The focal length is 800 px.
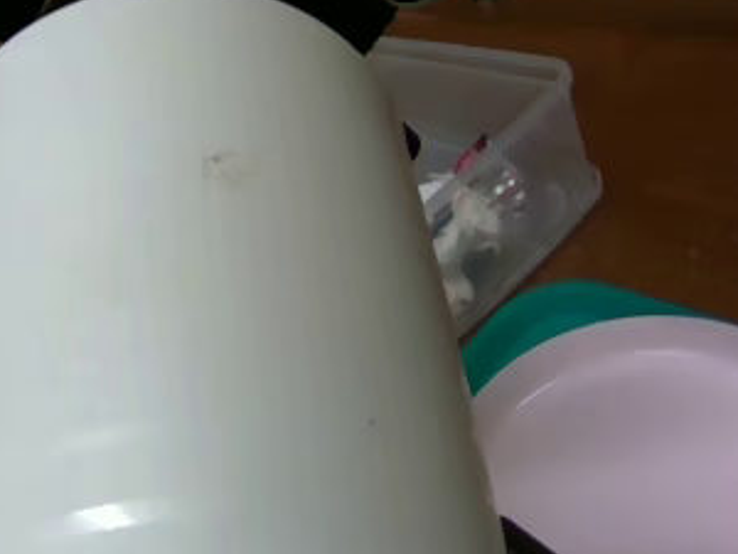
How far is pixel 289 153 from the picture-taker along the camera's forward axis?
3.21 inches

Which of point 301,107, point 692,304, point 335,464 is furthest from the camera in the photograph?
point 692,304

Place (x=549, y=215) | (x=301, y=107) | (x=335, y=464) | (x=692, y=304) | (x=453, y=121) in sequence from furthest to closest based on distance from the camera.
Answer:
1. (x=453, y=121)
2. (x=549, y=215)
3. (x=692, y=304)
4. (x=301, y=107)
5. (x=335, y=464)

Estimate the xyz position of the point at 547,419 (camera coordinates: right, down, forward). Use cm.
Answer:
(9.3, 7.7, 46.3)

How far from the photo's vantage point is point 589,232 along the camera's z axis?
0.564 m

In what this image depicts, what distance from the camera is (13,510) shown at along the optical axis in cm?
6.1

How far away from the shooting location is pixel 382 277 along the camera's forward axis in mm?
81

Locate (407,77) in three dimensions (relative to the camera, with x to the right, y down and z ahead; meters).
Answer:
(0.028, -0.160, 0.659)

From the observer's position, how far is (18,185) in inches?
2.98

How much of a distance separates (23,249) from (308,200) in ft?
0.093

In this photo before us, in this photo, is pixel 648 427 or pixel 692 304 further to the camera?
pixel 692 304

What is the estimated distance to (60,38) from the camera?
0.084 metres

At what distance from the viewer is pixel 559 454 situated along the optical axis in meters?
0.447

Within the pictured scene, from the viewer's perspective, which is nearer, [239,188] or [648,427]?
[239,188]

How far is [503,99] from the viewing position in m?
0.578

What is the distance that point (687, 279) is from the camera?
0.505 meters

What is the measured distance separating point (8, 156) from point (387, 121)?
0.148 feet

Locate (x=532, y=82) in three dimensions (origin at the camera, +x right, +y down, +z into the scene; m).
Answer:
(0.100, -0.124, 0.537)

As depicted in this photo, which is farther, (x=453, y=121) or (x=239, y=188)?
(x=453, y=121)

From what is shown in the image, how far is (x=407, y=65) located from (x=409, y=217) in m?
0.572

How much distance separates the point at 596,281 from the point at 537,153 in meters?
0.087

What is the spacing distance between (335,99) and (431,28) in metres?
0.801

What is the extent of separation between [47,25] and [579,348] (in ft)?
1.388
